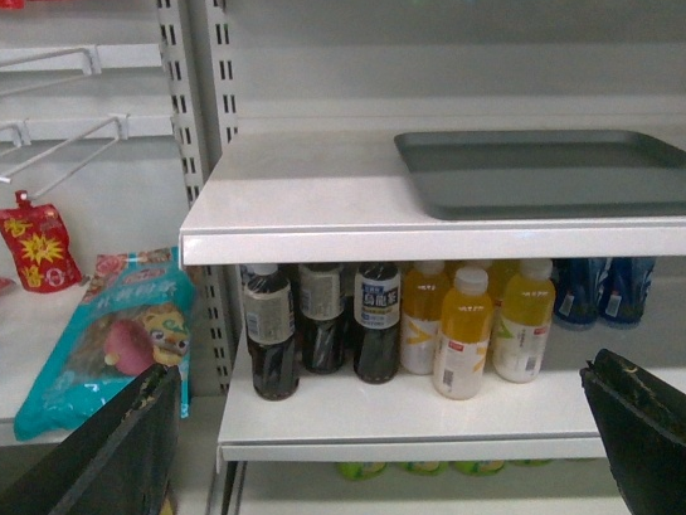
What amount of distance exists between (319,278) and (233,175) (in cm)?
16.9

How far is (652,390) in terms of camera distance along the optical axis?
86mm

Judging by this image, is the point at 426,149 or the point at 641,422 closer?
the point at 641,422

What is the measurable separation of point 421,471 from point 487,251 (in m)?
0.541

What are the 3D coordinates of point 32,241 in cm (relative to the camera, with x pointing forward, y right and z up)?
(79.3, -49.6, 2.6)

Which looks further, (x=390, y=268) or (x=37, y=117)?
(x=37, y=117)

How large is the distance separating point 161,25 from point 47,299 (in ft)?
1.544

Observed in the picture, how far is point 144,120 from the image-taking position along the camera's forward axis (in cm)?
75.2

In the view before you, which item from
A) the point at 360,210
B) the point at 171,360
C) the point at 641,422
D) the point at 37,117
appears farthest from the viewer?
the point at 37,117

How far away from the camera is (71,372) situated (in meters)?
0.615

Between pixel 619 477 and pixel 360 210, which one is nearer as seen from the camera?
pixel 619 477

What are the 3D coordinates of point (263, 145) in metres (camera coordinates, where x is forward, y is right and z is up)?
(0.727, -0.115, 0.162)

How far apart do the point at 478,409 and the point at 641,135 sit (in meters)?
0.434

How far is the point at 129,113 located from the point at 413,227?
50.9 cm

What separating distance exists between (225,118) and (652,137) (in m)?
0.601

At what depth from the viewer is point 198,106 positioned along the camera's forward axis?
77.9 centimetres

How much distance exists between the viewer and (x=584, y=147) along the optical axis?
0.684m

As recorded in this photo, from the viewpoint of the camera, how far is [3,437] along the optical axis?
0.590 m

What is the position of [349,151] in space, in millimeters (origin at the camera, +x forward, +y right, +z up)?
(696, 7, 146)

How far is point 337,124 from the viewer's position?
78.2 cm

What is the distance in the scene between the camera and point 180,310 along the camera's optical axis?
28.51 inches

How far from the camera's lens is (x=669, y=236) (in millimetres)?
494

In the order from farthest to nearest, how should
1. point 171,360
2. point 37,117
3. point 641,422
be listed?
point 37,117 > point 171,360 > point 641,422
